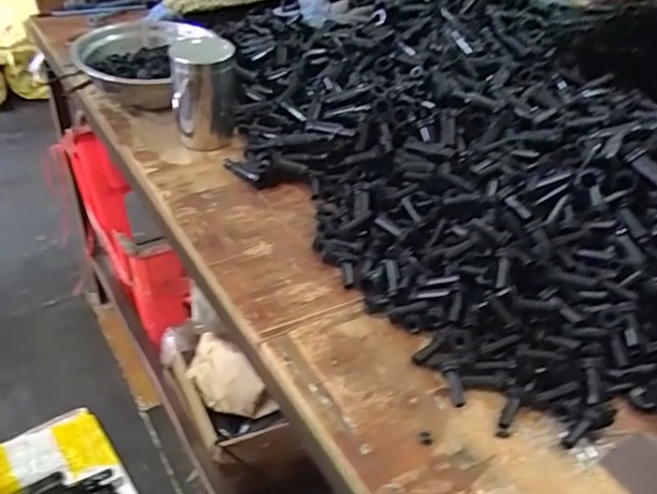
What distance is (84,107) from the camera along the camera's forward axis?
83.3 cm

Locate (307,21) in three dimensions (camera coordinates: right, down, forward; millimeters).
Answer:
(-41, -377, 987)

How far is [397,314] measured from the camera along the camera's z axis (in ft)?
1.756

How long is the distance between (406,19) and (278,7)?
0.230m

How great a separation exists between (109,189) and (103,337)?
14.98 inches

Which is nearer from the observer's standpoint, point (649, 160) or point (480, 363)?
point (480, 363)

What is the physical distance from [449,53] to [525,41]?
0.763ft

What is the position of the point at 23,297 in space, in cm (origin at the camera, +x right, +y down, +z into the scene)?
(-83.7, 13.6, 144.3)

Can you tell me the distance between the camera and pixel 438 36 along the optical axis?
0.861 meters

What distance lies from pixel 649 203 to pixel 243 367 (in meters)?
0.677

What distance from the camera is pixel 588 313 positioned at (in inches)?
20.65

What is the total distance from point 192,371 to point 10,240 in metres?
0.942

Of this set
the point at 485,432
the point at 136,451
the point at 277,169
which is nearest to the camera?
the point at 485,432

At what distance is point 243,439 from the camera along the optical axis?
3.226 feet

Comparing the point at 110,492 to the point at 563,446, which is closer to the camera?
the point at 563,446

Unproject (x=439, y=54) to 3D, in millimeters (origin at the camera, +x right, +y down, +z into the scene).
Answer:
(146, -258, 816)

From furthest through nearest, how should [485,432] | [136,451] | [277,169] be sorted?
[136,451] → [277,169] → [485,432]

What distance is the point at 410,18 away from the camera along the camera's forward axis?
0.935m

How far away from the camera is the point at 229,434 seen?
101.8 centimetres

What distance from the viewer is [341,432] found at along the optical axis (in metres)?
0.445

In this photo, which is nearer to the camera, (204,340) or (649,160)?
(649,160)

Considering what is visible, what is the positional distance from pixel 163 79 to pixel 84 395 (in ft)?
2.708

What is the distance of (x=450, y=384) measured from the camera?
489mm
